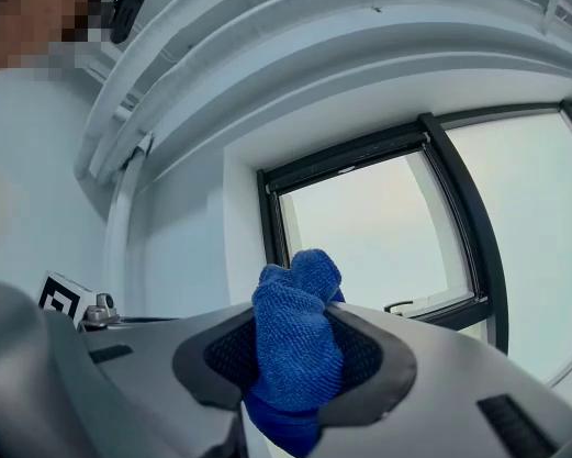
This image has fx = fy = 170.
From this vantage point, how far off is the surface at (232, 213)?
62.8 cm
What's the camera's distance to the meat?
Not in frame
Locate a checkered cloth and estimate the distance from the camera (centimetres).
Not in frame
State how much farther from the camera the surface at (423, 164) is than the blue cloth @ (296, 342).
55.3 cm
